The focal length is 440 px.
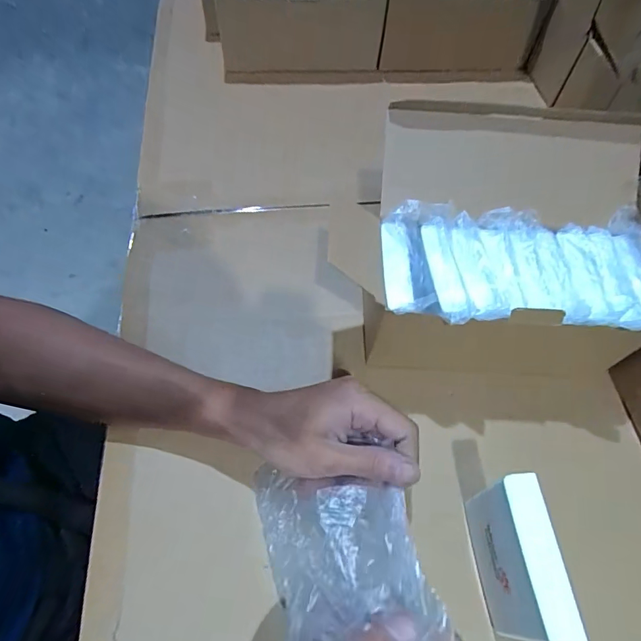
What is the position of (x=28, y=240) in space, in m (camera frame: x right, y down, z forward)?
(-0.990, -0.271, 1.479)

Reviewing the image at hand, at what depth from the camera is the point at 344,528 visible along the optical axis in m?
0.281

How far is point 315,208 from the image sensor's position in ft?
1.628

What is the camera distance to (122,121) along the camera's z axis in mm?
1880

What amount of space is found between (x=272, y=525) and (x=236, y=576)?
5.1cm

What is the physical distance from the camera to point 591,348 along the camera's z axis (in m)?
0.396

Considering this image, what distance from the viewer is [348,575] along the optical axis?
264 millimetres

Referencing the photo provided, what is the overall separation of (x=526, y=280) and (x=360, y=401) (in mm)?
163

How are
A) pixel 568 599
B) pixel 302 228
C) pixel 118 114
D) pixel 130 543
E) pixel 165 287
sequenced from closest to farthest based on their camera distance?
1. pixel 568 599
2. pixel 130 543
3. pixel 165 287
4. pixel 302 228
5. pixel 118 114

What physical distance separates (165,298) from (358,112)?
39.6cm

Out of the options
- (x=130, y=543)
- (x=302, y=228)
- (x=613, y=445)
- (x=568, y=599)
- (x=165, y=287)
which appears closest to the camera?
(x=568, y=599)

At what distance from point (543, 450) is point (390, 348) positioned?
154 millimetres

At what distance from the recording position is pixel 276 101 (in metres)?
0.631

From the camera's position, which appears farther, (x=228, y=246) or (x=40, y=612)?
(x=228, y=246)

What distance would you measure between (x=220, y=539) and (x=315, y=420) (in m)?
0.124

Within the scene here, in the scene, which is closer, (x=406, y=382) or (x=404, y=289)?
(x=404, y=289)

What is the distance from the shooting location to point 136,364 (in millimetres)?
330

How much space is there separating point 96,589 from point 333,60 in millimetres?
748

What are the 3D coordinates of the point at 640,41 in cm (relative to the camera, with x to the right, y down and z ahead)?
(32.9, -28.8, 45.3)

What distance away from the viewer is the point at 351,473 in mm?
293

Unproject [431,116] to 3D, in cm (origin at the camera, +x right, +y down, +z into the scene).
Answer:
(9.0, -16.6, 35.9)

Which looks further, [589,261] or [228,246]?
[228,246]

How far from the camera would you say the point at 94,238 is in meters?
1.524
